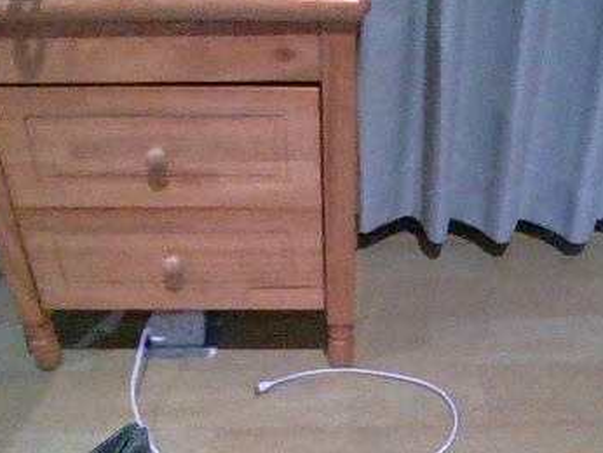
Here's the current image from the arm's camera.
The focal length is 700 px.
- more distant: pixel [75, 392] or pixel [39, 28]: pixel [75, 392]
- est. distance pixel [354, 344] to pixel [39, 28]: 552 millimetres
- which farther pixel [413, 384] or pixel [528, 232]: pixel [528, 232]
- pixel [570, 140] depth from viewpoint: 1043 millimetres
